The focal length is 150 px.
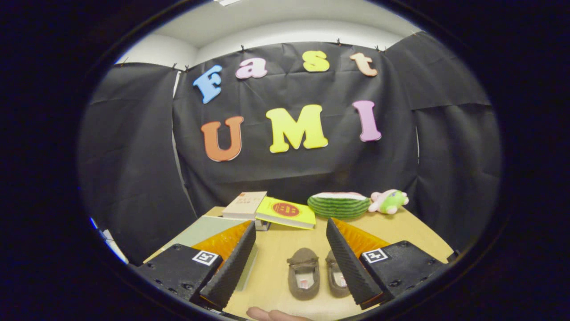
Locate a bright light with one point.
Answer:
(227,2)

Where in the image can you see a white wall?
(285, 35)

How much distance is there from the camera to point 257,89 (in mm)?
851

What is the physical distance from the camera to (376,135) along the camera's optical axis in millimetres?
834

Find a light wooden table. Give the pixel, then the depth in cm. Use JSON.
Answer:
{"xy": [276, 258], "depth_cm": 40.9}

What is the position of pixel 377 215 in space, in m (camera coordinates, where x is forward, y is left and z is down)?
(0.591, -0.429, 0.278)

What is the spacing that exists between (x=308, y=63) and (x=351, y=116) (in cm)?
53.8

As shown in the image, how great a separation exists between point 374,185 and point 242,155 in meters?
0.932

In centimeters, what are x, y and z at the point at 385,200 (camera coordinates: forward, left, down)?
(56.6, -44.6, 18.3)

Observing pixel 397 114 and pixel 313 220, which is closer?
pixel 313 220

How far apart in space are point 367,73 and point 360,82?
12.7 cm

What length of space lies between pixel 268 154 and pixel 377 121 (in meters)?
0.773

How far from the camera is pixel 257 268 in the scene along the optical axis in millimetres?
356

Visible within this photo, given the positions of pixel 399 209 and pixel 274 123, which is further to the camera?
pixel 274 123

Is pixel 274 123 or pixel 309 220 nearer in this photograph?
pixel 309 220

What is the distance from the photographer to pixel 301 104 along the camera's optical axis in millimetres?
856

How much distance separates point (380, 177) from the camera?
87.9 cm

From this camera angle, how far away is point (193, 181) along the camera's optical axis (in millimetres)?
992

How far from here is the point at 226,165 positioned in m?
0.942

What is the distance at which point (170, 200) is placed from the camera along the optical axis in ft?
2.543
